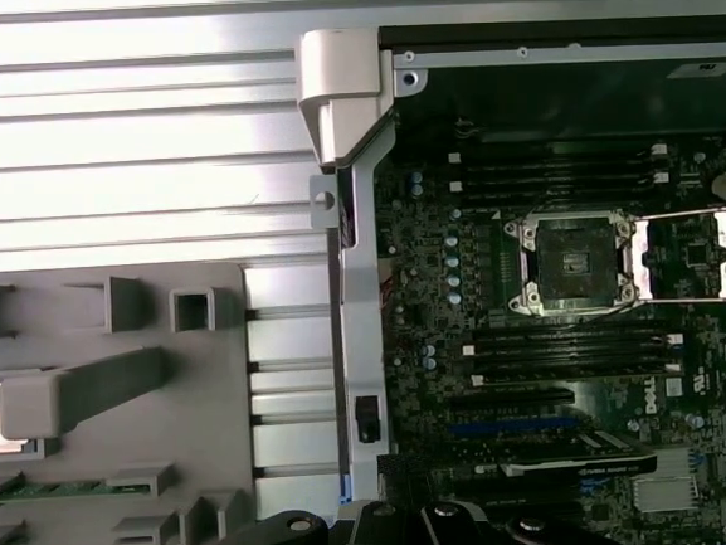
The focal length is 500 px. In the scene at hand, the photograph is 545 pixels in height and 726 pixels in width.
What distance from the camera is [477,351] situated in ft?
1.16

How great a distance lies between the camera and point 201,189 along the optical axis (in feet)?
1.26

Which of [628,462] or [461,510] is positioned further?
[628,462]

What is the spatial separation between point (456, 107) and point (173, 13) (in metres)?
0.25

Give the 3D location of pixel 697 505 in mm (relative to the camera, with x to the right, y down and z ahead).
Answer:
(243, 169, 351)

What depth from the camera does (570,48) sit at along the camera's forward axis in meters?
0.21

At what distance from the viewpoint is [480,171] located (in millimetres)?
360

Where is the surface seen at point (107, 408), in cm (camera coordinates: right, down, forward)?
(-15.1, 8.0, 29.6)

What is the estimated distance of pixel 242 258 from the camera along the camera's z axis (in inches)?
15.07

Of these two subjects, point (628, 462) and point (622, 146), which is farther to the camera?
point (622, 146)

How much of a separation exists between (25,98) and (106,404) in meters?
0.26

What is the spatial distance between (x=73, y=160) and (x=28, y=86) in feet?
0.23

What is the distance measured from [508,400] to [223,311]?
214 millimetres

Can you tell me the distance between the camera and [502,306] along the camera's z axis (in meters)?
0.36

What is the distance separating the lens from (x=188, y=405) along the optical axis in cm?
37.3

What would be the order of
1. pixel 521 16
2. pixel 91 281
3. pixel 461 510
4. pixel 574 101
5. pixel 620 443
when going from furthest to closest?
pixel 521 16 → pixel 91 281 → pixel 620 443 → pixel 574 101 → pixel 461 510

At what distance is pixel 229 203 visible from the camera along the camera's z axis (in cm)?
38.4

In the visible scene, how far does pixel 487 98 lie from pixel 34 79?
34.8 centimetres

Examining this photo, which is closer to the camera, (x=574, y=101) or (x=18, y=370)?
(x=574, y=101)

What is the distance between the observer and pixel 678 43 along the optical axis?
8.45 inches

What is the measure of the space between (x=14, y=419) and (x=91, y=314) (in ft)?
0.50

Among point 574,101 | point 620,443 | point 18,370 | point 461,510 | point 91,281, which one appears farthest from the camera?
point 18,370

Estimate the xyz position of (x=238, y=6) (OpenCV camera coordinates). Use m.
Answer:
(-0.097, -0.208, 0.392)
